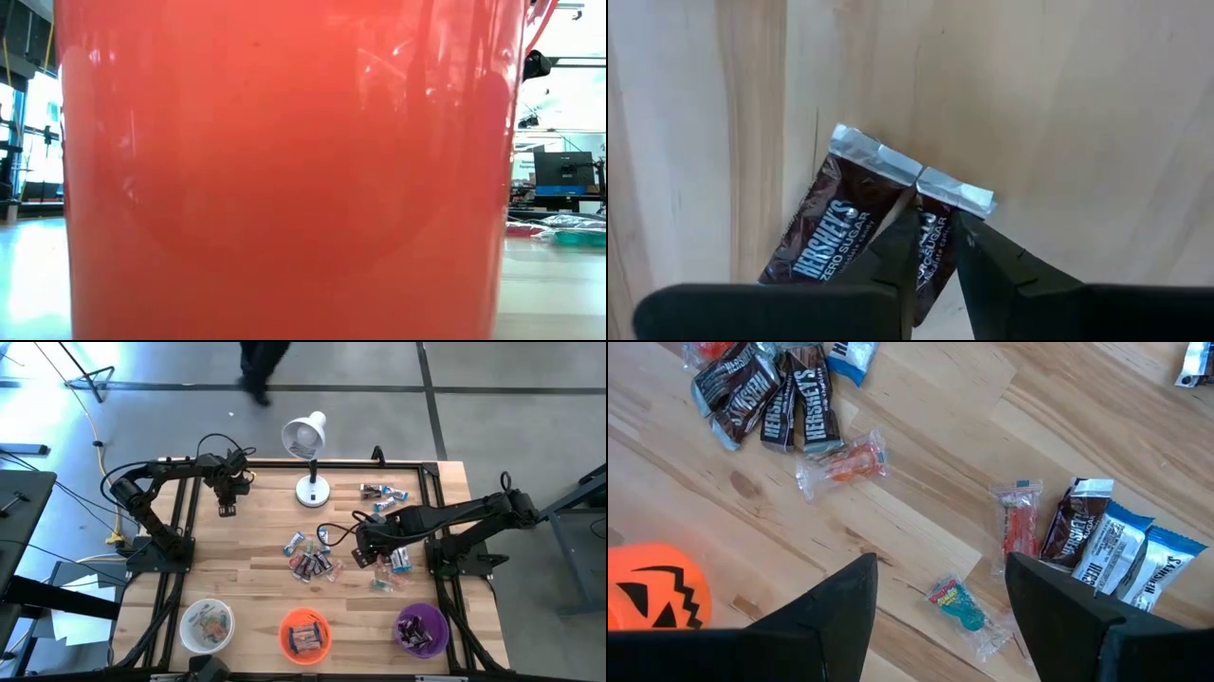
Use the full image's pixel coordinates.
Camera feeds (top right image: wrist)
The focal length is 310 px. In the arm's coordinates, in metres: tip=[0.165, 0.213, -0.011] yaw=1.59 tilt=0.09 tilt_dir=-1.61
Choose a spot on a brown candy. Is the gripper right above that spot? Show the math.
Brown candy: pixel (930, 247)
Where the gripper would land: (941, 226)
Gap right in the image ~ -0.003 m
Gap up in the image ~ -0.007 m
Image right, in the arm's axes = (cos(yaw), sin(yaw)) = (cos(1.59), sin(1.59)) = (-0.019, 1.000)
Image up, in the arm's axes = (-sin(yaw), cos(yaw)) = (-1.000, -0.019)
Move = gap right * image right + gap up * image up = -0.003 * (-0.019, 1.000) + (-0.007) * (-1.000, -0.019) = (0.007, -0.003) m
Target = tip + move = (0.165, 0.213) + (0.007, -0.003) = (0.172, 0.210) m
Length of the move = sqrt(0.007**2 + (-0.003)**2) = 0.008 m
Lined up (within 0.02 m)? 0.008 < 0.02, so yes
